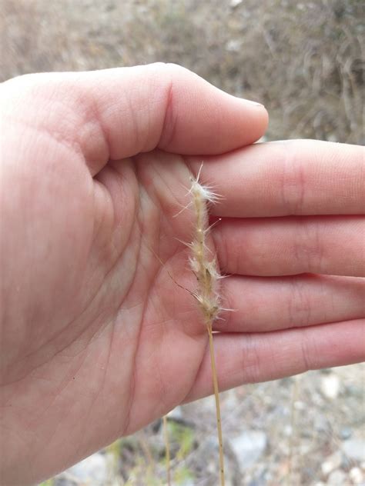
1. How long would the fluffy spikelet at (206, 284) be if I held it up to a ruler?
It comes to about 97 millimetres.
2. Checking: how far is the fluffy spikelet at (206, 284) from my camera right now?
Around 225 millimetres.
